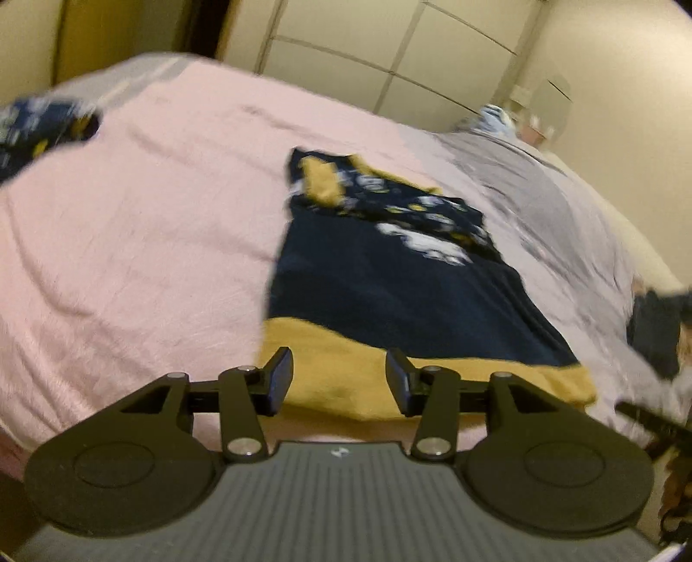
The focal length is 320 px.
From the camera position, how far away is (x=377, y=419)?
224 mm

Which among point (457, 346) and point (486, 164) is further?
point (486, 164)

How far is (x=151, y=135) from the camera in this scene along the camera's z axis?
50.5 cm

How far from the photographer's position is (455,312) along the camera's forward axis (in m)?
0.382

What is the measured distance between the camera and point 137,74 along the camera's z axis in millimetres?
710

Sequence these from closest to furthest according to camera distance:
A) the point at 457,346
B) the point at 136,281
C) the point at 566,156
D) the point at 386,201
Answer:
the point at 136,281 → the point at 457,346 → the point at 386,201 → the point at 566,156

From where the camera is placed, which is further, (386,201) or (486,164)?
(486,164)

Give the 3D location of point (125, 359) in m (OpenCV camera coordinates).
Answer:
(-0.163, 0.061, 0.197)

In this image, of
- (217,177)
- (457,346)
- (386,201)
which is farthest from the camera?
(386,201)

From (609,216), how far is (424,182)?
0.884 metres

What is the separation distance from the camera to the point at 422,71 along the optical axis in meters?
1.848

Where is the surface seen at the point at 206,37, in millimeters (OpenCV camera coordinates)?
(-1211, -2150, 2075)

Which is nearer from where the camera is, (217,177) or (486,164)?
(217,177)

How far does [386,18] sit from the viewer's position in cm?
158.2

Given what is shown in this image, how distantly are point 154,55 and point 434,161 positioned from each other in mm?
1140

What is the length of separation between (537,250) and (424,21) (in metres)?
1.853

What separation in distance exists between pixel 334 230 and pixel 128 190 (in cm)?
30.5

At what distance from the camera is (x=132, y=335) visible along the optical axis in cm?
21.1

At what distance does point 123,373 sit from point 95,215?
229 mm

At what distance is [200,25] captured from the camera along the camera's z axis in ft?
6.546

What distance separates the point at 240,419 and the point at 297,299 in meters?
0.213

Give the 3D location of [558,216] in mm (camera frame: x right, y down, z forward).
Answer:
(721, -205, 882)

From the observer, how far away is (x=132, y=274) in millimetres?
260
